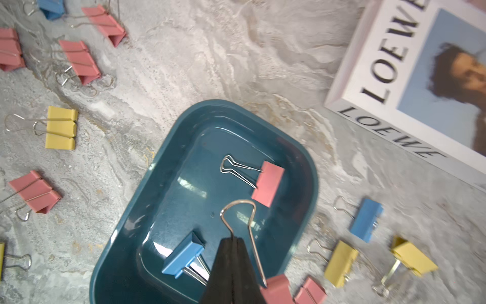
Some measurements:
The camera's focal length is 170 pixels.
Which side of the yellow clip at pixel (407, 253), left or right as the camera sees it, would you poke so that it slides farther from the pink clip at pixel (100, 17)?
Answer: left
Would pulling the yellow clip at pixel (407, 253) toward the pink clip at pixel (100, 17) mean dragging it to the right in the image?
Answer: no
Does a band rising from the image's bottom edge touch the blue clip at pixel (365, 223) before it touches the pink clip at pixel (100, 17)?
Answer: yes
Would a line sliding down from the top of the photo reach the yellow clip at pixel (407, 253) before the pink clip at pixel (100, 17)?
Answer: no
